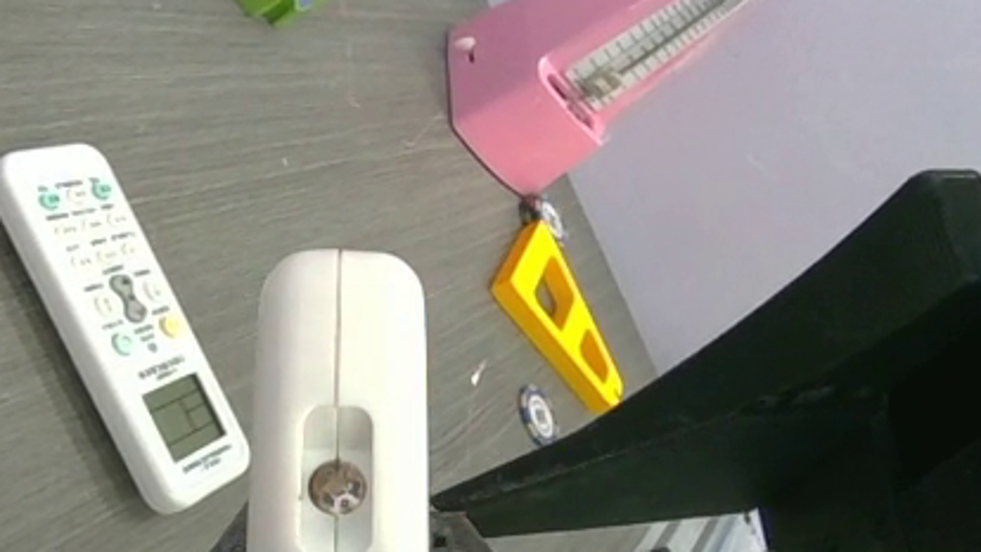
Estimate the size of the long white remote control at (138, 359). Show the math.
True span ≈ 13.0 cm
Opposite edges: (34, 151), (206, 494)
Apparent span = √((206 - 34)² + (494 - 151)²) = 384 px
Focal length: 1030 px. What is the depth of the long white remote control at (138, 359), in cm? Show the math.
Distance = focal length · true span / apparent span = 1030 · 13.0 / 384 = 34.9 cm
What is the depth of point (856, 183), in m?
0.760
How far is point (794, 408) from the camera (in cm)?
18.3
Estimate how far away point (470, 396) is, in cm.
56.7
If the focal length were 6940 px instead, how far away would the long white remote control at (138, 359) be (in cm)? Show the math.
Distance = focal length · true span / apparent span = 6940 · 13.0 / 384 = 234.9 cm
